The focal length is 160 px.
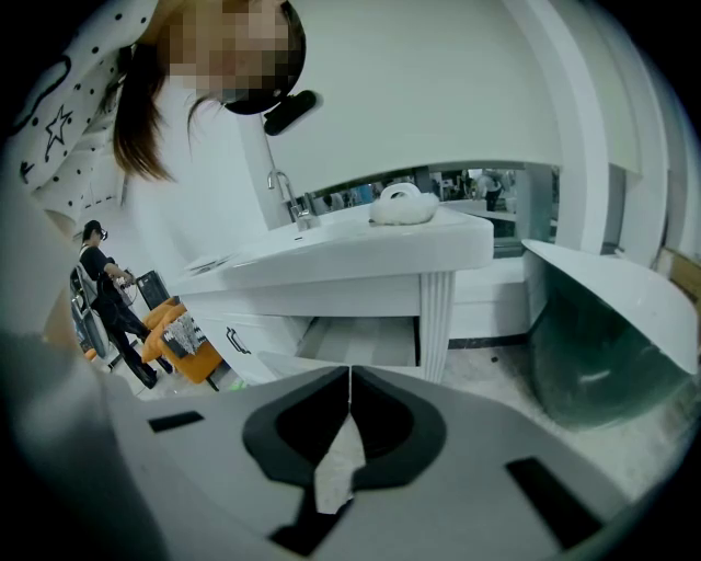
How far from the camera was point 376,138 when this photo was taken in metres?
0.607

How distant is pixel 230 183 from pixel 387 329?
3.413ft

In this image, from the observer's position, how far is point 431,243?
0.509ft

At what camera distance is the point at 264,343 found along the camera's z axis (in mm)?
435

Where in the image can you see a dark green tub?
(602, 352)

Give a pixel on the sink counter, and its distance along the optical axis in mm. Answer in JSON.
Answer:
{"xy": [362, 258], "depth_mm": 183}

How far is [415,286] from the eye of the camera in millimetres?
225

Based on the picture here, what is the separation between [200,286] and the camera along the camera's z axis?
0.335m

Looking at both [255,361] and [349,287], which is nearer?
[349,287]

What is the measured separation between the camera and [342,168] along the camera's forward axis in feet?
2.342

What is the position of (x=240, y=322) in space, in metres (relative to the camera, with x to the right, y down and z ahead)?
(-0.331, 0.121, 0.422)

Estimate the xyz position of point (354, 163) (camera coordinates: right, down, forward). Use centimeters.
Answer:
(0.4, -55.9, 69.0)

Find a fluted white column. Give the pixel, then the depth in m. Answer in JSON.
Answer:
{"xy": [437, 319], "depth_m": 0.240}

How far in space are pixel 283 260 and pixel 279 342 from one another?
28.4 cm

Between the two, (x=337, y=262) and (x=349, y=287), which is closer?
(x=337, y=262)

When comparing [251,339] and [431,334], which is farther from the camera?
[251,339]

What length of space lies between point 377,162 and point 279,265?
0.719 meters

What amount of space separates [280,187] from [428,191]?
2.628 ft

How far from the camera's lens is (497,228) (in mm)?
1094

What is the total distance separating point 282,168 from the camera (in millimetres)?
774
